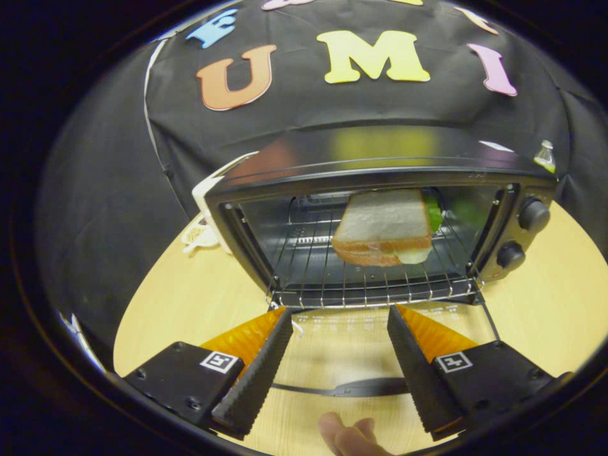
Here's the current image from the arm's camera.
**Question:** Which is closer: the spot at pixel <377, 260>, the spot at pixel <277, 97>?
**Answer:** For the spot at pixel <377, 260> versus the spot at pixel <277, 97>, closer to the camera is the spot at pixel <377, 260>.

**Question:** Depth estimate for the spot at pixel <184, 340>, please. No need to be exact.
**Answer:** The distance from the camera to the spot at pixel <184, 340> comes out to 23 cm.

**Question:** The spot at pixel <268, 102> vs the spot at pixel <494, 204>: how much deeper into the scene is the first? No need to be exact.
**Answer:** From the viewpoint, the spot at pixel <268, 102> is farther than the spot at pixel <494, 204> by approximately 47 cm.

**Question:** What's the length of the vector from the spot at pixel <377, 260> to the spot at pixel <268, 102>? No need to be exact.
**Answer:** Between the spot at pixel <377, 260> and the spot at pixel <268, 102>, the distance is 71 cm.

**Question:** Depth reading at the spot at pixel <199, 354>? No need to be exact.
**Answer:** The range from the camera to the spot at pixel <199, 354> is 7 cm.

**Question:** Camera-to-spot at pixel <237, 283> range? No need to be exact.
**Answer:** The spot at pixel <237, 283> appears at a camera distance of 33 cm.

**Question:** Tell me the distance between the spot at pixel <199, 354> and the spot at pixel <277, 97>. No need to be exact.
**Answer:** Straight-line distance, the spot at pixel <199, 354> to the spot at pixel <277, 97>: 78 cm.

